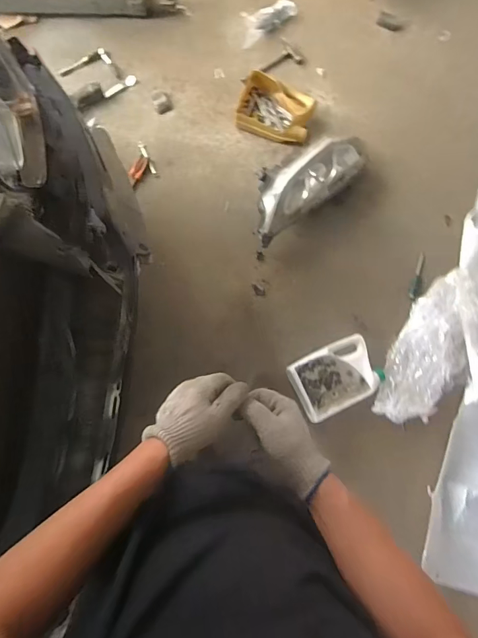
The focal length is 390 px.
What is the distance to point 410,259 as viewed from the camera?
5.015ft

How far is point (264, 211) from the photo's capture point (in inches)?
54.00

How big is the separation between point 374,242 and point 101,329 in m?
1.11

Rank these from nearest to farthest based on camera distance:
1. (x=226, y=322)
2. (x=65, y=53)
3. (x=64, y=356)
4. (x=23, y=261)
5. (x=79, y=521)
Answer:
(x=79, y=521) < (x=23, y=261) < (x=64, y=356) < (x=226, y=322) < (x=65, y=53)

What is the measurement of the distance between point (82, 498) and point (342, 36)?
6.350 feet

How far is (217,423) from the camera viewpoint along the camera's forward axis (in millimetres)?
470

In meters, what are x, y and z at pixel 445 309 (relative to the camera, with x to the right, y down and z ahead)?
(0.755, -0.035, 1.427)

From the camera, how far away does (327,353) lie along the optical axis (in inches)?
55.13

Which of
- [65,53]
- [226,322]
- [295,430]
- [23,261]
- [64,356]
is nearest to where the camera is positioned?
[295,430]

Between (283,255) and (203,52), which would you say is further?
(203,52)

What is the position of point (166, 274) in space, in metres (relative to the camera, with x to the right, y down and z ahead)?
(-0.280, -0.171, 1.504)

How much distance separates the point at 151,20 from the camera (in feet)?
5.46

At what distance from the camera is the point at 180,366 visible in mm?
1403

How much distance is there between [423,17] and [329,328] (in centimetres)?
147.1

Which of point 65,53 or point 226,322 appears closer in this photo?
point 226,322

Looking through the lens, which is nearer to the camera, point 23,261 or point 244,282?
point 23,261

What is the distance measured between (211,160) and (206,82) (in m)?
0.33

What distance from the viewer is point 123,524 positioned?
403 millimetres

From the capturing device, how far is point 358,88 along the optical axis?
1.75m

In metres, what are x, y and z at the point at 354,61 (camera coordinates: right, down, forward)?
(0.505, -1.121, 1.706)

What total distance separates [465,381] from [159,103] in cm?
159.0

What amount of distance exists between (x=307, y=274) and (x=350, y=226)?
0.25 meters

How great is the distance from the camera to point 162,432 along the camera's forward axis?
1.464 feet
